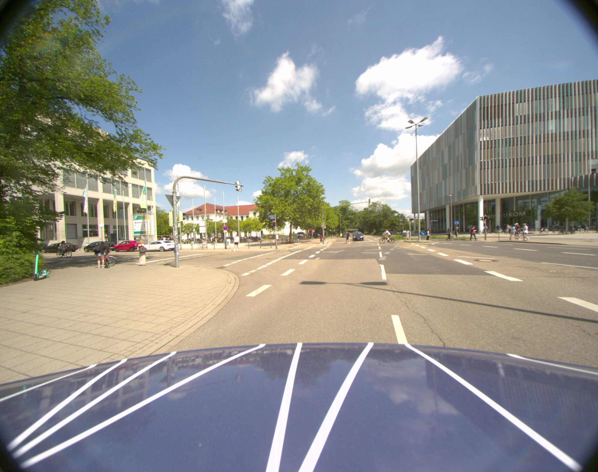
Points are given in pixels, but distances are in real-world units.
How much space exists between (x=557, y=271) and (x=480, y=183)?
154ft

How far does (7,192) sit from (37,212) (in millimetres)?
1467

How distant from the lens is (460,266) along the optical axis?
8.79m

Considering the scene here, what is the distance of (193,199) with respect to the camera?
46.4 meters

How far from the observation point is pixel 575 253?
1290 centimetres

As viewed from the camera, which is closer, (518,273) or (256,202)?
(518,273)

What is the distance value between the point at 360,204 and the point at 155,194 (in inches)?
1837

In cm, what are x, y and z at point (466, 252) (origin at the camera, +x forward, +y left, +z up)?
(1429, -1128, -93)

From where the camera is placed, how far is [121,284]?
7940 millimetres

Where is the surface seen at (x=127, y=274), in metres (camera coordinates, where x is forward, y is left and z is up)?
(10.34, 8.50, -1.78)

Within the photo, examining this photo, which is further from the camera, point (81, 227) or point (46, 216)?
point (81, 227)

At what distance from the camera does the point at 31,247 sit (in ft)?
35.3

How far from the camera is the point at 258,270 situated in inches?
407

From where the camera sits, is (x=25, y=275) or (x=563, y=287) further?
(x=25, y=275)

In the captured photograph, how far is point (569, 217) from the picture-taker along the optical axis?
27.1 metres

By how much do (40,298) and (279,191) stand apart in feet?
89.0

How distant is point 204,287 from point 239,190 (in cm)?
1108

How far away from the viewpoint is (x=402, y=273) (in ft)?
26.3

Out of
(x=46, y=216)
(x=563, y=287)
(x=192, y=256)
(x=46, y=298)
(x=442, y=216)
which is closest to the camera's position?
(x=563, y=287)

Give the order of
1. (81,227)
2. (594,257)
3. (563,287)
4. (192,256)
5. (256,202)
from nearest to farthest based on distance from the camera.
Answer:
(563,287) → (594,257) → (192,256) → (256,202) → (81,227)

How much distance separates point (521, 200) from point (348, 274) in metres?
69.4

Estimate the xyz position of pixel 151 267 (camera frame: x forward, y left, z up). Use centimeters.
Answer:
(1341, 946, -184)

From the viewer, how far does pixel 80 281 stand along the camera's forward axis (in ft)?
27.9
